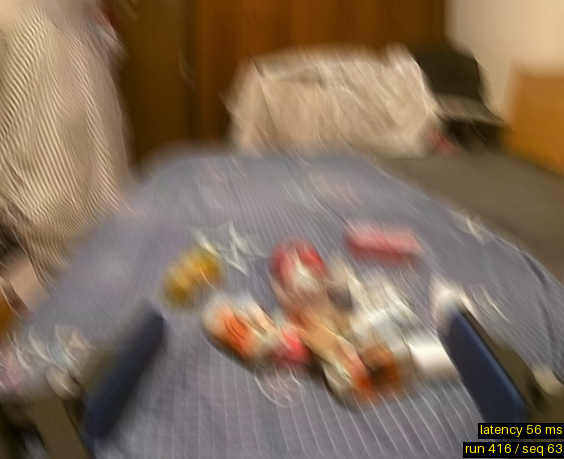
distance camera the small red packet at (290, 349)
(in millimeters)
around 335 millimeters
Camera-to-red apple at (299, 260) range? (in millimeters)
around 436 millimeters
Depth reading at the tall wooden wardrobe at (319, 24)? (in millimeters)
around 1926 millimeters
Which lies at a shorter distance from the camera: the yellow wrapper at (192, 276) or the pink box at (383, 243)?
the yellow wrapper
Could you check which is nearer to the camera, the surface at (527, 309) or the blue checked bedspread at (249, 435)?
the blue checked bedspread at (249, 435)
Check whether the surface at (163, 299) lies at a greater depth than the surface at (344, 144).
no
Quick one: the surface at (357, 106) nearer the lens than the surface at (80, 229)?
no
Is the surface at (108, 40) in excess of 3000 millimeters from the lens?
no
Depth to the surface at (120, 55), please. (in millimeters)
around 2222 millimeters
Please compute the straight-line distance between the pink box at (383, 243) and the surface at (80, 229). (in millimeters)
around 1264 millimeters
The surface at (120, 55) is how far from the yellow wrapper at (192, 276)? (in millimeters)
around 2605 millimeters
